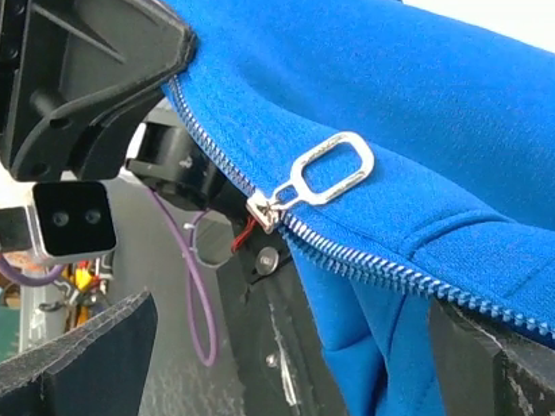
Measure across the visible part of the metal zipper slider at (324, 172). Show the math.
Physical size ~ 3.9 cm
Edge pixels: (255, 216), (368, 145)
Apparent size = sqrt((368 - 255)**2 + (216 - 145)**2) = 133 px
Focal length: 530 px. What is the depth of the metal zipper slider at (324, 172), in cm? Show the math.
Distance = focal length * physical size / apparent size = 530 * 3.9 / 133 = 15.5 cm
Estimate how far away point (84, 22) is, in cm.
20.3
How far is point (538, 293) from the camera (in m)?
0.12
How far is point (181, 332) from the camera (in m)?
0.60
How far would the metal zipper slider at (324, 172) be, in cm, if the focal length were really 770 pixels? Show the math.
Distance = focal length * physical size / apparent size = 770 * 3.9 / 133 = 22.6 cm
